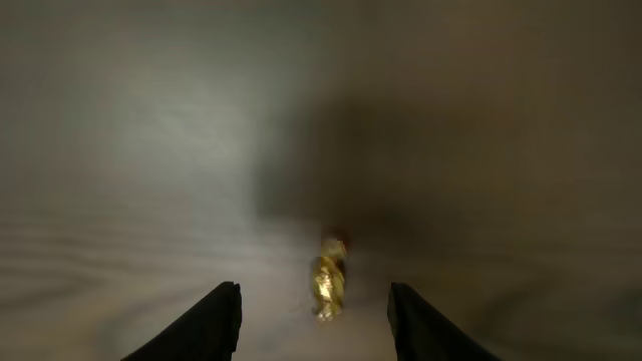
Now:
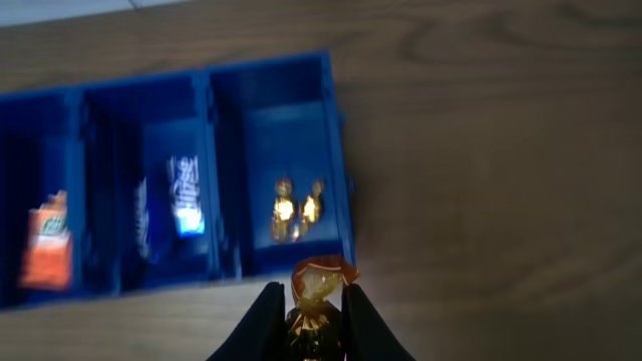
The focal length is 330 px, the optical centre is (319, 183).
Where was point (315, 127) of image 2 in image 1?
out of view
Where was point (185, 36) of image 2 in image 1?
out of view
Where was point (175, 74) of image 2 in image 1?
out of view
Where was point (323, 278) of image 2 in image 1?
moved
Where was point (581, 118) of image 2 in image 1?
out of view
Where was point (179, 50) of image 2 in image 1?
out of view
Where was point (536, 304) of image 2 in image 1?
out of view
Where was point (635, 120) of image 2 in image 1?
out of view
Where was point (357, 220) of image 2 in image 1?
out of view
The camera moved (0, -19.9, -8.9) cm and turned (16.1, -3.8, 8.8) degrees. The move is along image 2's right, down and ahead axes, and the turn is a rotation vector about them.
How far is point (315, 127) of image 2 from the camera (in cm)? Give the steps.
In image 1: out of view, so can't triangulate
Depth ≈ 31.5 cm
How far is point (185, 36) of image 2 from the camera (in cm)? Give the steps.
In image 1: out of view, so can't triangulate
Depth ≈ 33.8 cm
